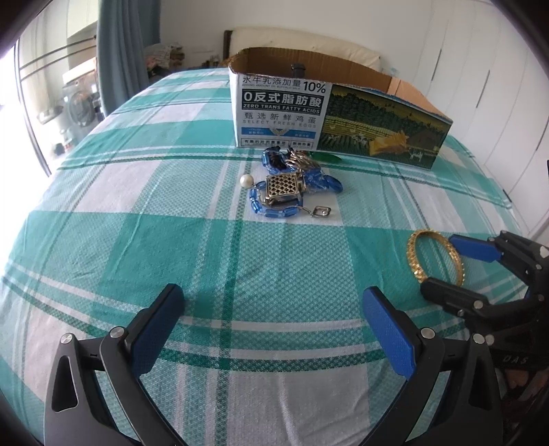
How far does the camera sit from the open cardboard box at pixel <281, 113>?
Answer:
183mm
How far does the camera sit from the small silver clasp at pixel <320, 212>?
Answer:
162mm
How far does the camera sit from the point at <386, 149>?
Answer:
216mm
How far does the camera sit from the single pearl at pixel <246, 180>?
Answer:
167mm
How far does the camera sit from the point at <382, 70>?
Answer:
1833mm
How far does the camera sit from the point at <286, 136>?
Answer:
204mm
